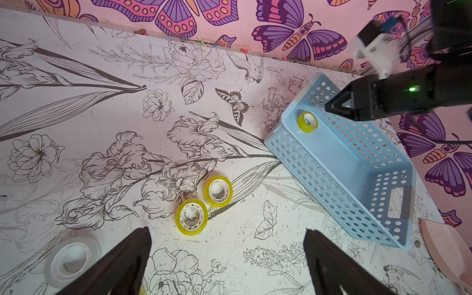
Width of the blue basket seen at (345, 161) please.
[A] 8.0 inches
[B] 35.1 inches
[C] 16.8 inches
A
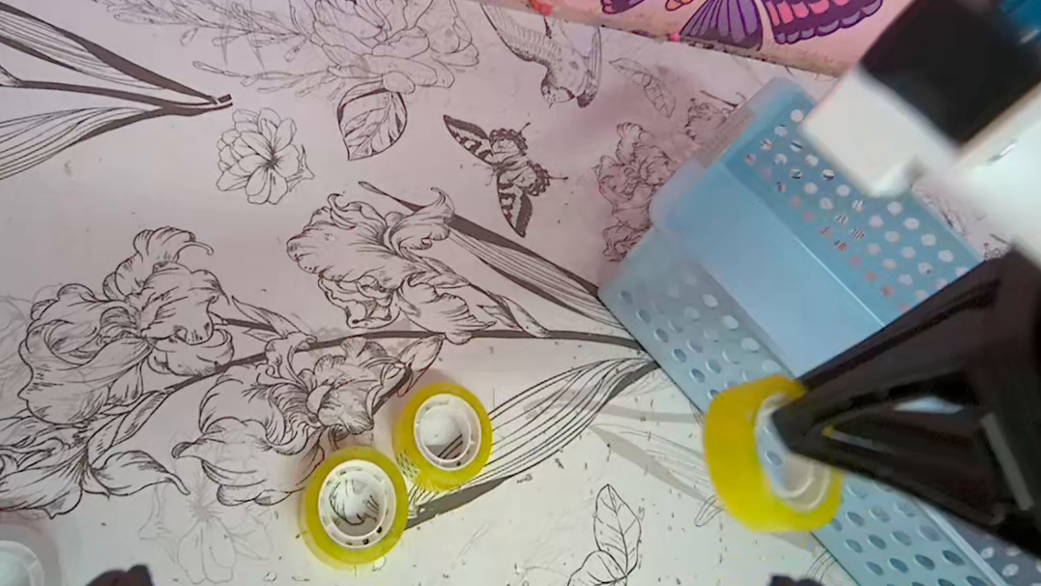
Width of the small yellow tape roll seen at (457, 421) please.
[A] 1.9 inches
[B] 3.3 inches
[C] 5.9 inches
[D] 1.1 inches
A
